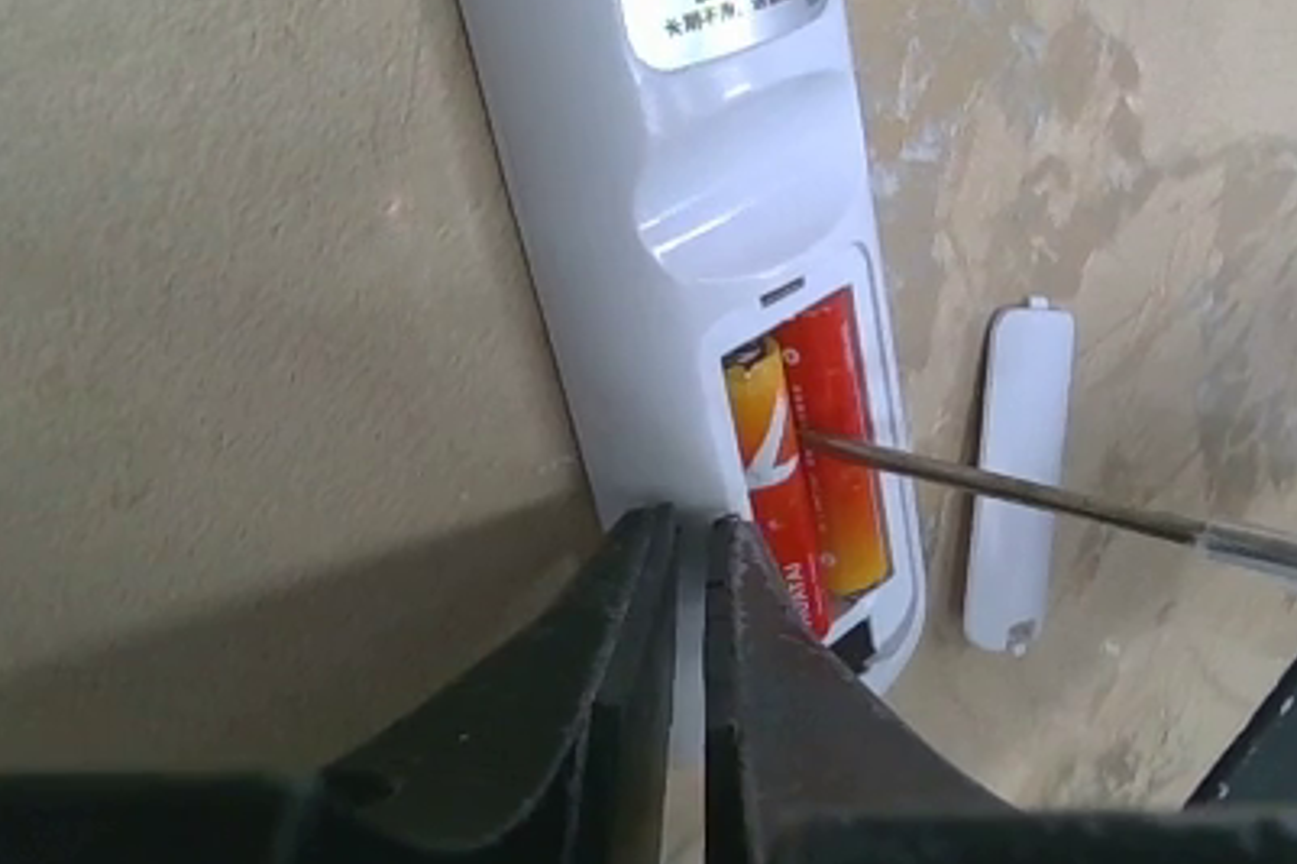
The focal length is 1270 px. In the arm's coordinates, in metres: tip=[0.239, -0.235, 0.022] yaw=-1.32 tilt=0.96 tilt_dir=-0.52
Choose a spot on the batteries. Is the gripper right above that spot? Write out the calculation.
Batteries: pixel (787, 470)
Spot straight below the gripper: (688, 548)
Gap right in the image ≈ 0.013 m
Gap up in the image ≈ 0.008 m
Image right, in the arm's axes = (cos(yaw), sin(yaw)) = (cos(-1.32), sin(-1.32)) = (0.248, -0.969)
Image up, in the arm's axes = (-sin(yaw), cos(yaw)) = (0.969, 0.248)
Move = gap right · image right + gap up · image up = 0.013 · (0.248, -0.969) + 0.008 · (0.969, 0.248) = (0.011, -0.011) m
New position = tip + move = (0.239, -0.235) + (0.011, -0.011) = (0.250, -0.246) m
Length of the move = √(0.011² + (-0.011)²) = 0.016 m
Lined up (within 0.02 m)? 0.016 < 0.02, so yes
